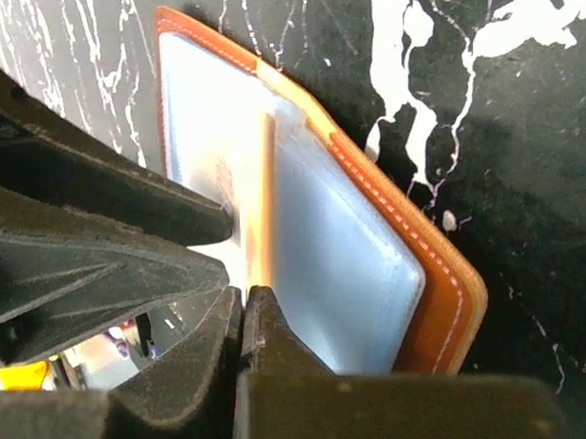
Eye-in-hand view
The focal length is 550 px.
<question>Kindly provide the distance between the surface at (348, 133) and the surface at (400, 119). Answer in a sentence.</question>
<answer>Going straight from the surface at (348, 133) to the surface at (400, 119) covers 1.9 cm.</answer>
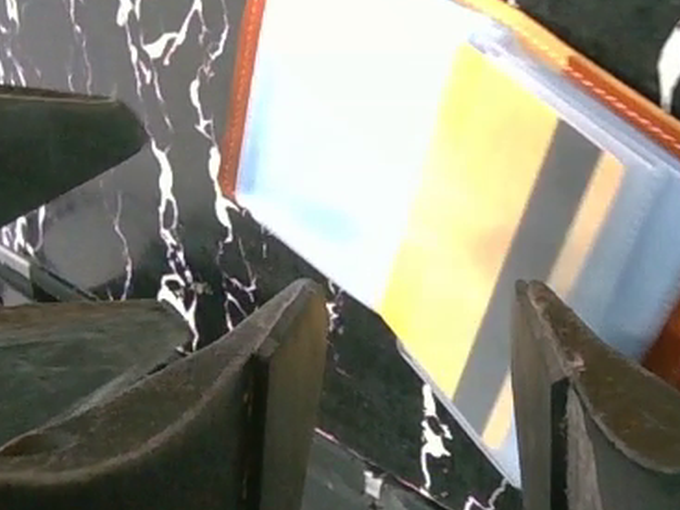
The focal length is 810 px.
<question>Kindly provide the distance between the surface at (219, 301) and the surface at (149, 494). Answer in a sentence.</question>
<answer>Going straight from the surface at (219, 301) to the surface at (149, 494) covers 25.0 cm.</answer>
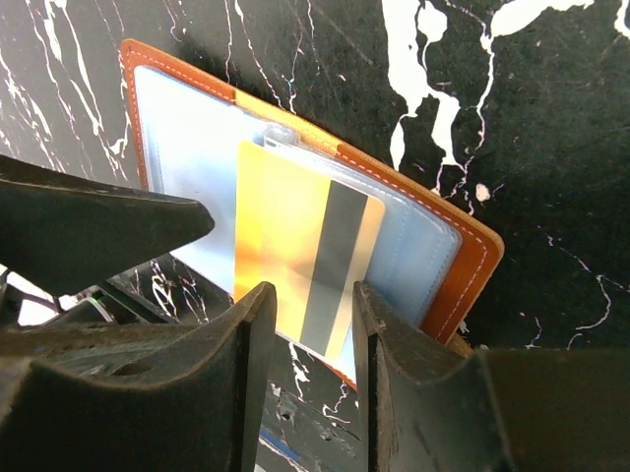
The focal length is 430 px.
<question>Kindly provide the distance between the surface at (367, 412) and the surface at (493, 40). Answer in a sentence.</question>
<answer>Going straight from the surface at (367, 412) to the surface at (493, 40) covers 9.1 cm.</answer>
